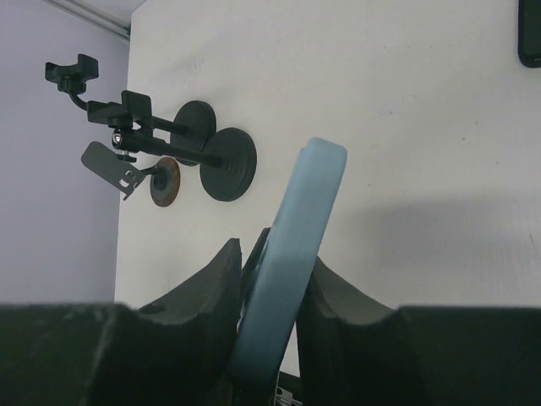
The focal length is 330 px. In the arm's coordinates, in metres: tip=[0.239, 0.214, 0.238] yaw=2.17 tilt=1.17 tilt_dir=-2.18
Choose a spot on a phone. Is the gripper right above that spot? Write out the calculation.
Phone: pixel (298, 245)
Where the gripper would land: (422, 252)
Error right in the image ≈ 0.044 m (measured parallel to the ground, though from here the point appears left of the landing spot)
Error up in the image ≈ -0.002 m
Image right, in the arm's axes = (cos(yaw), sin(yaw)) = (cos(2.17), sin(2.17)) = (-0.564, 0.826)
Image up, in the arm's axes = (-sin(yaw), cos(yaw)) = (-0.826, -0.564)
Move = error right · image right + error up · image up = 0.044 · (-0.564, 0.826) + (-0.002) · (-0.826, -0.564) = (-0.023, 0.037) m
New position = tip + move = (0.239, 0.214) + (-0.023, 0.037) = (0.216, 0.251) m
Distance to move = √((-0.023)² + 0.037²) = 0.044 m
Lined up (within 0.02 m)? 0.044 ≥ 0.02, so no
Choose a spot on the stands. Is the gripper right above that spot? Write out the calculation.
Stands: pixel (203, 144)
Where the gripper would land: (422, 252)
Error right in the image ≈ -0.319 m
Error up in the image ≈ 0.180 m
Image right, in the arm's axes = (cos(yaw), sin(yaw)) = (cos(2.17), sin(2.17)) = (-0.564, 0.826)
Image up, in the arm's axes = (-sin(yaw), cos(yaw)) = (-0.826, -0.564)
Move = error right · image right + error up · image up = -0.319 · (-0.564, 0.826) + 0.180 · (-0.826, -0.564) = (0.031, -0.365) m
New position = tip + move = (0.239, 0.214) + (0.031, -0.365) = (0.270, -0.151) m
Distance to move = √(0.031² + (-0.365)²) = 0.366 m
Lined up (within 0.02 m)? 0.366 ≥ 0.02, so no
